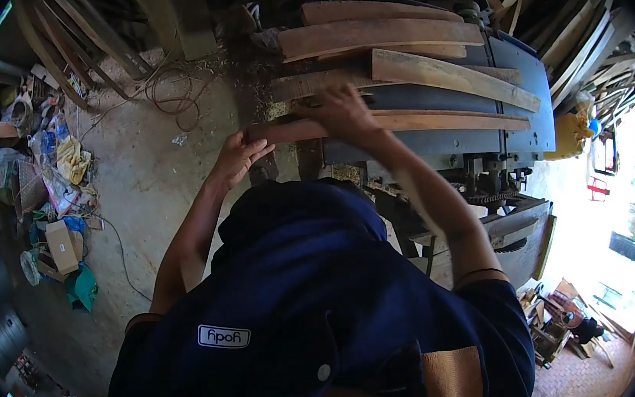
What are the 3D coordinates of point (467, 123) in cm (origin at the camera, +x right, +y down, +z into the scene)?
(38.3, -19.2, 49.9)

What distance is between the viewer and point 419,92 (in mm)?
487

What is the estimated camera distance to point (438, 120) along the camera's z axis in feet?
1.590

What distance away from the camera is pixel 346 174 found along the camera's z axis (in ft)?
4.177

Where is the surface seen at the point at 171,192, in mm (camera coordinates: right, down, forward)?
(-818, -37, 1153)

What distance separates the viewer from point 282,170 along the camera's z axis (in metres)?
1.238

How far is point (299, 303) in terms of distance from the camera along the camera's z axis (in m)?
0.162

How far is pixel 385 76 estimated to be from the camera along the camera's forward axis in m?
0.430

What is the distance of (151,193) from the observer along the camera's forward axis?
113.0cm

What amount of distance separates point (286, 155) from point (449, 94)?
0.891 m

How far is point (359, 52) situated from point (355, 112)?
17.5 centimetres

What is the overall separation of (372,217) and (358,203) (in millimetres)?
36

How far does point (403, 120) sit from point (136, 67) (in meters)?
1.502

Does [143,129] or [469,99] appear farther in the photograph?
[143,129]

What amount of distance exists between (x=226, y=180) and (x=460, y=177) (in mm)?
674

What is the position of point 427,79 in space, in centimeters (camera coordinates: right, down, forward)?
(24.9, -26.9, 44.8)

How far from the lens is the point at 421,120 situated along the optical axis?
0.479 meters

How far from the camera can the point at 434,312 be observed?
0.495 ft

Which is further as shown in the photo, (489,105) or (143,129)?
(143,129)

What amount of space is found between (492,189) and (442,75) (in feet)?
1.678
